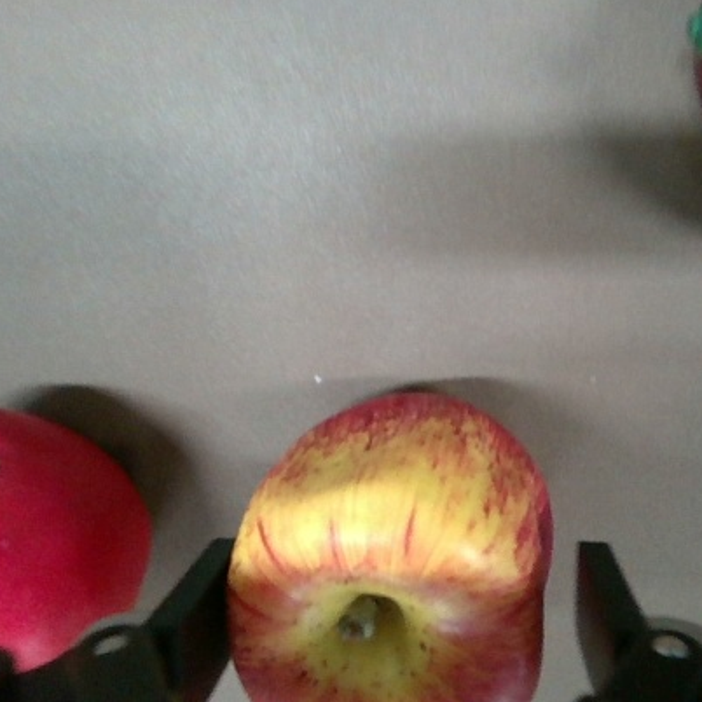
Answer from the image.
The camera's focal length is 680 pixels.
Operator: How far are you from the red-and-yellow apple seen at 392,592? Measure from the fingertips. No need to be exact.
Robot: 4 cm
